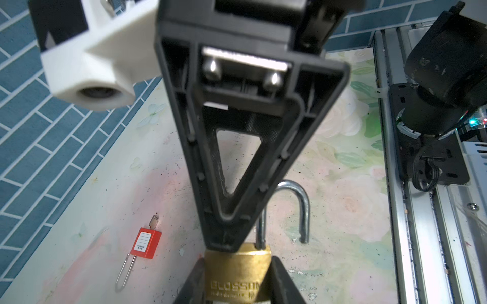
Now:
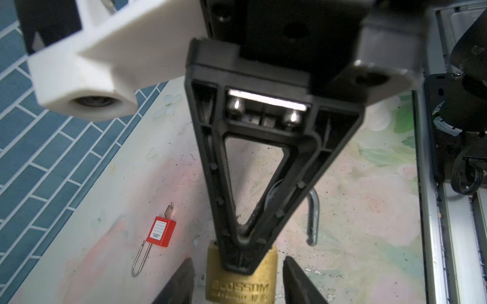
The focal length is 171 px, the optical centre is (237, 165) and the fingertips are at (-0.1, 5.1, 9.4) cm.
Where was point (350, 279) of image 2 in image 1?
[330, 276]
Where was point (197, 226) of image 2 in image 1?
[182, 235]
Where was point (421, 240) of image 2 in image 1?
[391, 235]
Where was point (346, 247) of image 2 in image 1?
[325, 247]
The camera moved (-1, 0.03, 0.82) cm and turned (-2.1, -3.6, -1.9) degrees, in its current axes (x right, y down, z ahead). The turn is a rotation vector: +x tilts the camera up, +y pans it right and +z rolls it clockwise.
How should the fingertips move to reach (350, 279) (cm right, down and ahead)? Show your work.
Same point in image 1: (330, 276)
Lens distortion: small
Without the rotation = (330, 276) rotated by (2.1, 3.6, 1.9) degrees = (338, 274)
Shift in x = 338 − 350 = -12 px
Pixels from centre = 338 − 237 = 101 px
Depth = (focal length × move right − pixels from centre × move ahead) ÷ shift = (171 × (-1) − 101 × 0.82) ÷ (-12) = (-171 − 82.82) ÷ (-12) = -253.82 ÷ (-12) = 21.2 cm
Right of the camera ≈ 14.2 cm
Down from the camera ≈ 13.1 cm
Offset = (right, down, depth) − fingertips = (14.2, 13.1, 21.2) − (-0.1, 5.1, 9.4) = (14.3, 8.0, 11.8) cm
Between the fingers? no
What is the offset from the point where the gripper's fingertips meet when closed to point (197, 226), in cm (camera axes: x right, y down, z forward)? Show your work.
Same point in image 1: (182, 235)
Lens distortion: small
Without the rotation = (182, 235) rotated by (2.1, 3.6, 1.9) degrees = (192, 225)
Shift in x = 192 − 197 = -5 px, too small to triangulate
Depth ≈ 32.4 cm
Right of the camera ≈ -7.5 cm
Down from the camera ≈ 10.8 cm
Offset = (right, down, depth) − fingertips = (-7.5, 10.8, 32.4) − (-0.1, 5.1, 9.4) = (-7.4, 5.7, 23.0) cm
Between the fingers? no
